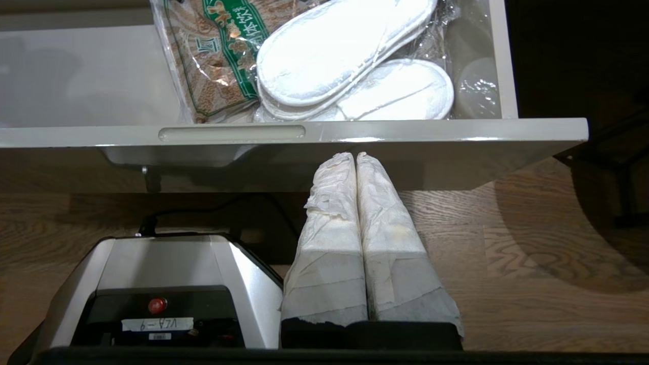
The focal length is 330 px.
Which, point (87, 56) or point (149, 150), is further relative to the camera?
point (87, 56)

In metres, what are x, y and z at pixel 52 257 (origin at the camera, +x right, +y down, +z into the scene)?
(-0.733, 0.202, 0.874)

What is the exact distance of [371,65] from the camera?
0.431m

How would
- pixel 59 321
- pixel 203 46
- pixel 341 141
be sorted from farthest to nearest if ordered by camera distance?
pixel 59 321
pixel 203 46
pixel 341 141

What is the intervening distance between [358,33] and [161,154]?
11.45 inches

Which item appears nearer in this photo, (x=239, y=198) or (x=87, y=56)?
(x=87, y=56)

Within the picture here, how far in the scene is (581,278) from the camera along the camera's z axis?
813 mm

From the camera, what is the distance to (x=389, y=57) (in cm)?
45.2

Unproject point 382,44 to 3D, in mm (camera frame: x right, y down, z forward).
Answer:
(77, -182, 432)

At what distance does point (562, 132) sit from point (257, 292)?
0.519m

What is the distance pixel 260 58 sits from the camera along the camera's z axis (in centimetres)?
42.2

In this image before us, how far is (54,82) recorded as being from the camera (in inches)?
20.53

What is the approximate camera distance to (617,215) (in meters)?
0.838

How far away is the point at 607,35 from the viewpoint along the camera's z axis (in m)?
0.911

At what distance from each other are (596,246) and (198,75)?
99.7 cm

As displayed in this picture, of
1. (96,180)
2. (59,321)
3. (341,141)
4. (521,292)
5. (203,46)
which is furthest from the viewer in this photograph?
(521,292)

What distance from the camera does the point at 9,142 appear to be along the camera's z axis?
0.885 ft

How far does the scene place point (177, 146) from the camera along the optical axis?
0.870ft

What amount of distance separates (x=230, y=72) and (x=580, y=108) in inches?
36.26

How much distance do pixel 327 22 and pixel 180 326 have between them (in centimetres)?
55.5

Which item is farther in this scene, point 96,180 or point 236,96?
point 236,96

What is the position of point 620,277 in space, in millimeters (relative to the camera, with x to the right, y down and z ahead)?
(759, 244, 825)

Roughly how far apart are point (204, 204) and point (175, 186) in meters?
0.508
